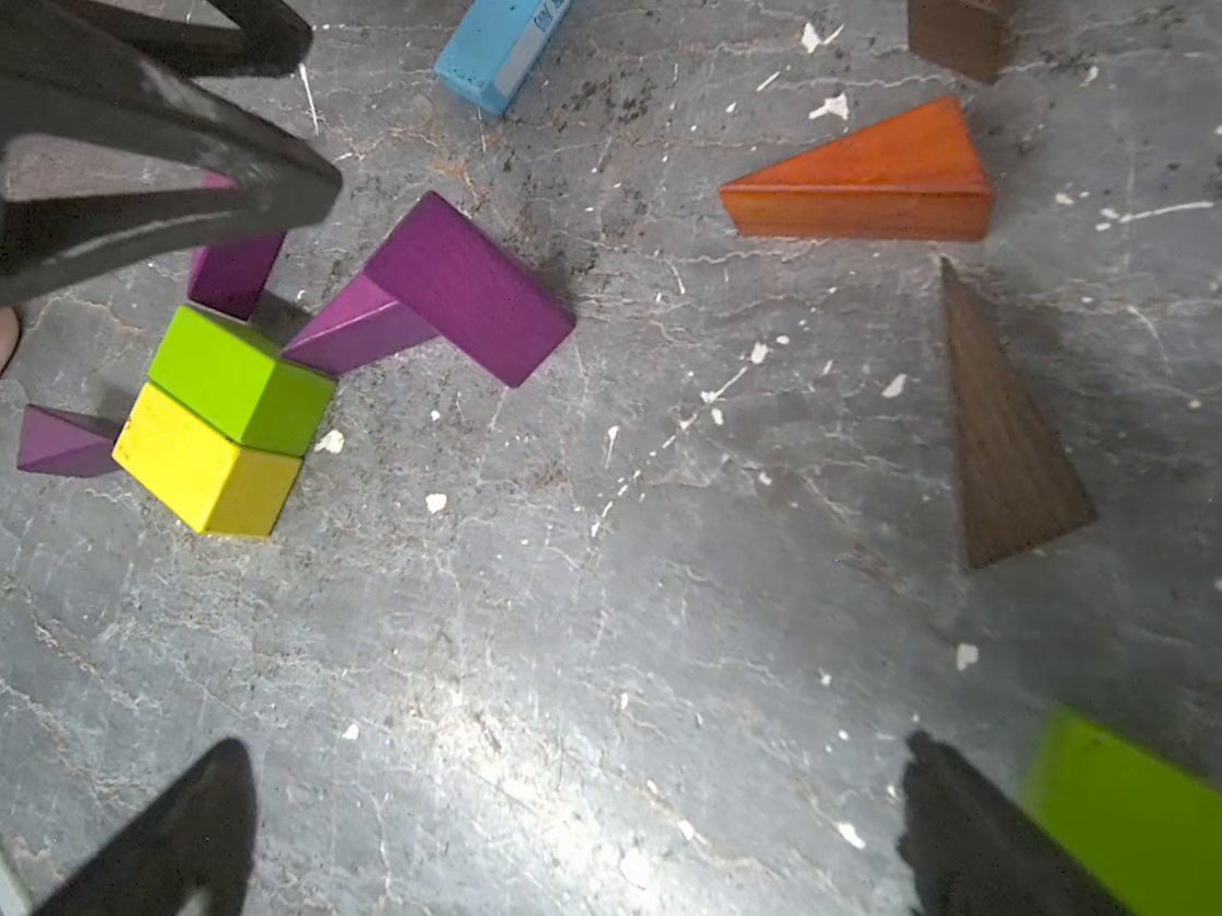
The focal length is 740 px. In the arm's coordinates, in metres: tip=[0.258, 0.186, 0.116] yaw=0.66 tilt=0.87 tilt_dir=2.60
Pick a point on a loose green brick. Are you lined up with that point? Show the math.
Loose green brick: at (1149, 832)
Where the gripper would land if lowered straight down: (762, 701)
Gap right in the image ~ 0.072 m
Gap up in the image ~ -0.014 m
Image right, in the arm's axes = (cos(yaw), sin(yaw)) = (cos(0.66), sin(0.66)) = (0.790, 0.613)
Image up, in the arm's axes = (-sin(yaw), cos(yaw)) = (-0.613, 0.790)
Move = gap right * image right + gap up * image up = 0.072 * (0.790, 0.613) + (-0.014) * (-0.613, 0.790) = (0.065, 0.033) m
New position = tip + move = (0.258, 0.186) + (0.065, 0.033) = (0.323, 0.219) m
Length of the move = sqrt(0.065**2 + 0.033**2) = 0.073 m
Lined up (within 0.02 m)? 0.073 >= 0.02, so no
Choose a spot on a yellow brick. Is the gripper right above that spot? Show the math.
Yellow brick: at (221, 424)
Where the gripper would land if lowered straight down: (762, 701)
Gap right in the image ~ -0.170 m
Gap up in the image ~ 0.076 m
Image right, in the arm's axes = (cos(yaw), sin(yaw)) = (cos(0.66), sin(0.66)) = (0.790, 0.613)
Image up, in the arm's axes = (-sin(yaw), cos(yaw)) = (-0.613, 0.790)
Move = gap right * image right + gap up * image up = -0.170 * (0.790, 0.613) + 0.076 * (-0.613, 0.790) = (-0.181, -0.044) m
New position = tip + move = (0.258, 0.186) + (-0.181, -0.044) = (0.077, 0.142) m
Length of the move = sqrt((-0.181)**2 + (-0.044)**2) = 0.186 m
Lined up (within 0.02 m)? 0.186 >= 0.02, so no
